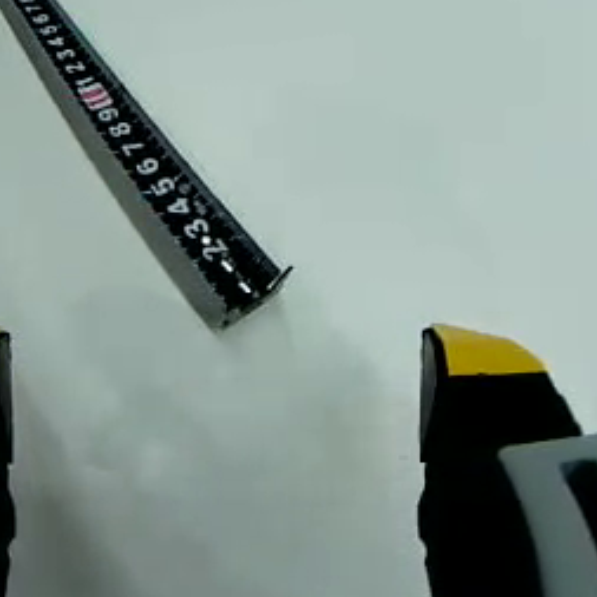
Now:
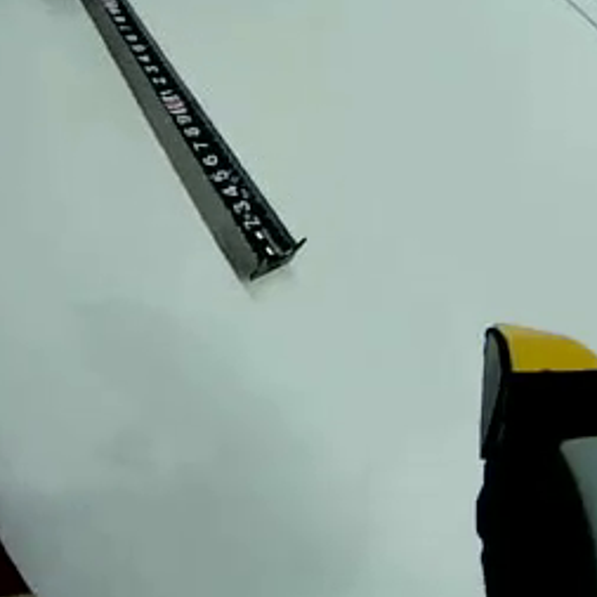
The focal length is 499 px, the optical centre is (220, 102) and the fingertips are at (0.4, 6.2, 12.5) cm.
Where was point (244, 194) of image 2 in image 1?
[199, 209]
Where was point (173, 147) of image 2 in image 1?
[96, 152]
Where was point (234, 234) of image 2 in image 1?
[191, 272]
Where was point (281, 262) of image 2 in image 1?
[260, 301]
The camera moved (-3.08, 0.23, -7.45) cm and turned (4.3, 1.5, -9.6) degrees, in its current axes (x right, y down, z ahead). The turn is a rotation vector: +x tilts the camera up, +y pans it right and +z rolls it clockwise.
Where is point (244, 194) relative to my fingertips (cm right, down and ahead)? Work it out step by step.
Match in image 1: (199, 209)
Lens distortion: small
Corrected for the turn = (199, 209) rotated by (-4.3, -1.5, 9.6) degrees = (164, 243)
Parallax in x = 164 - 244 = -80 px
Pixels from centre = 164 - 220 = -56 px
Depth = (focal length · move right - pixels from centre · move ahead) / parallax = (499 · (-3.08) - (-56) · (-7.45)) / (-80) = (-1536.92 - 417.2) / (-80) = -1954.12 / (-80) = 24.4 cm
Right of the camera = (x - centre x) · depth / focal length = (244 - 220) · 24.4 / 499 = 1.2 cm
Down from the camera = (y - centre y) · depth / focal length = (194 - 102) · 24.4 / 499 = 4.5 cm
Offset = (right, down, depth) - fingertips = (1.2, 4.5, 24.4) - (0.4, 6.2, 12.5) = (0.8, -1.7, 11.9) cm
Between the fingers? no
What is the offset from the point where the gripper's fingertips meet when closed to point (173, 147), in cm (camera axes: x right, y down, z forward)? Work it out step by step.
Match in image 1: (96, 152)
Lens distortion: small
Corrected for the turn = (96, 152) rotated by (-4.3, -1.5, 9.6) degrees = (71, 168)
Parallax in x = 71 - 173 = -102 px
Pixels from centre = 71 - 220 = -149 px
Depth = (focal length · move right - pixels from centre · move ahead) / parallax = (499 · (-3.08) - (-149) · (-7.45)) / (-102) = (-1536.92 - 1110.05) / (-102) = -2646.97 / (-102) = 26.0 cm
Right of the camera = (x - centre x) · depth / focal length = (173 - 220) · 26.0 / 499 = -2.4 cm
Down from the camera = (y - centre y) · depth / focal length = (147 - 102) · 26.0 / 499 = 2.3 cm
Offset = (right, down, depth) - fingertips = (-2.4, 2.3, 26.0) - (0.4, 6.2, 12.5) = (-2.8, -3.9, 13.5) cm
Between the fingers? no
